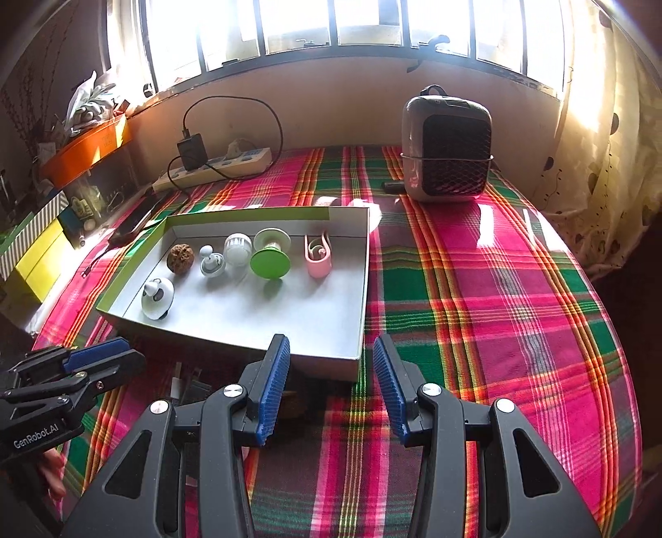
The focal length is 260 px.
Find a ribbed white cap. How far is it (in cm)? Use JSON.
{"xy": [238, 248], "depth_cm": 22.0}
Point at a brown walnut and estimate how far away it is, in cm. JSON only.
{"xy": [181, 259], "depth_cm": 22.1}
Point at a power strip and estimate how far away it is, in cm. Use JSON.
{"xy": [215, 166], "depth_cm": 40.6}
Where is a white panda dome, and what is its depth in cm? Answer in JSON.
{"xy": [157, 298], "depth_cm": 18.9}
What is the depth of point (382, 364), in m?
0.102
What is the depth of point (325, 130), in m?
0.456
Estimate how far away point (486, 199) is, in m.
0.300
